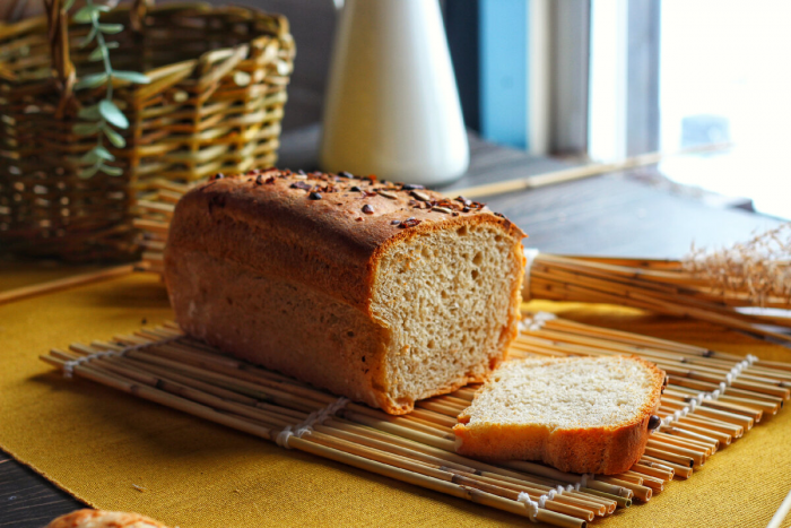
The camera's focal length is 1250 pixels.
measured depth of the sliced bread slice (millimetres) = 612
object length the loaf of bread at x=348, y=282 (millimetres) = 190
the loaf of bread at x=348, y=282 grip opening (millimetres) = 112
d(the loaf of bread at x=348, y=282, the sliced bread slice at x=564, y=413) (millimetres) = 125
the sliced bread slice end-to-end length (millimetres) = 100
